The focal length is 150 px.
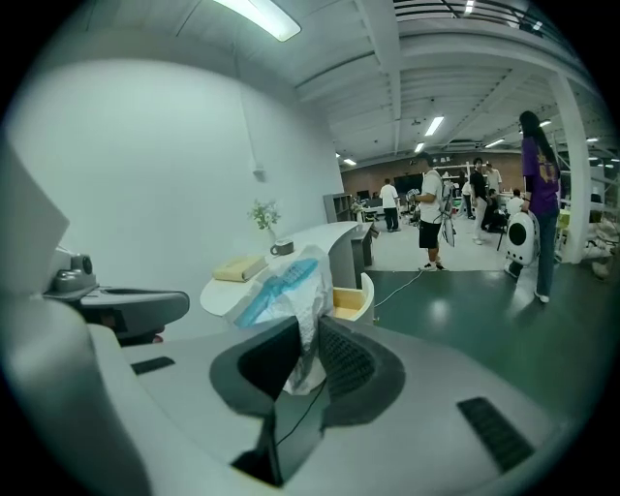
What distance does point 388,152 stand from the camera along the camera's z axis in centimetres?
416.7

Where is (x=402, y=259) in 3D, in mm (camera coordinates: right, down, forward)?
(1564, 215, 2198)

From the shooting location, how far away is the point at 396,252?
2.473 m

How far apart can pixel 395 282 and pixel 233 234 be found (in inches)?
63.08

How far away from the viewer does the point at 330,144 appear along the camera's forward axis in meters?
2.212

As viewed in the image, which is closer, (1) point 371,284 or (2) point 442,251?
(1) point 371,284

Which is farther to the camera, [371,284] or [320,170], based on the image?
[320,170]

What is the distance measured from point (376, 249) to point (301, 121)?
2.545 meters

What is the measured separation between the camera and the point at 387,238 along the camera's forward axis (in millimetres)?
3206

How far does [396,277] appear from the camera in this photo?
4.990ft

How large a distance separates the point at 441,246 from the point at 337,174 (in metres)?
2.371

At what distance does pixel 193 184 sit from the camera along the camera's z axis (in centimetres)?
61.7

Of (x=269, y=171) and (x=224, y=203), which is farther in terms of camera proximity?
(x=269, y=171)

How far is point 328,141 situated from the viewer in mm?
2138

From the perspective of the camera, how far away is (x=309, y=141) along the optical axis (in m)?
1.631

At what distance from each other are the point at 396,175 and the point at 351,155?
5.516 ft

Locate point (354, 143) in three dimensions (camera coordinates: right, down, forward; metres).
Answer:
(1.320, -2.992, 3.663)

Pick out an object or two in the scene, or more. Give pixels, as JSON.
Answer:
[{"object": "white rounded desk", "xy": [320, 236]}]
